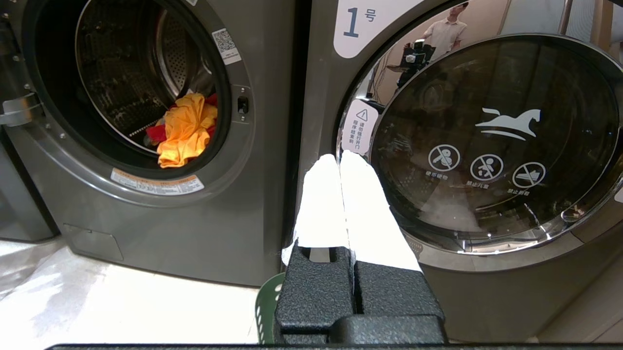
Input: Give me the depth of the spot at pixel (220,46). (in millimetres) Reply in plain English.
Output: The spot at pixel (220,46) sits about 632 mm away.
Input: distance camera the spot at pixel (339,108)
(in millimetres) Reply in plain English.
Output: The spot at pixel (339,108) sits about 583 mm away.
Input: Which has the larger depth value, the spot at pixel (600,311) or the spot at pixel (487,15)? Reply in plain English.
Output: Looks like the spot at pixel (600,311).
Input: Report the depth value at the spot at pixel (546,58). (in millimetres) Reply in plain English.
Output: That's 477 mm.
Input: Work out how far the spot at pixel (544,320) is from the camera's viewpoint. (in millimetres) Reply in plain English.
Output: Around 858 mm.
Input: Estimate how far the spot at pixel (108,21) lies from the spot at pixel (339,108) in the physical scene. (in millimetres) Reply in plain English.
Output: Estimated: 656 mm.
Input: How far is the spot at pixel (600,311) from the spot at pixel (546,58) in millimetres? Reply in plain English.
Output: Looks like 679 mm.
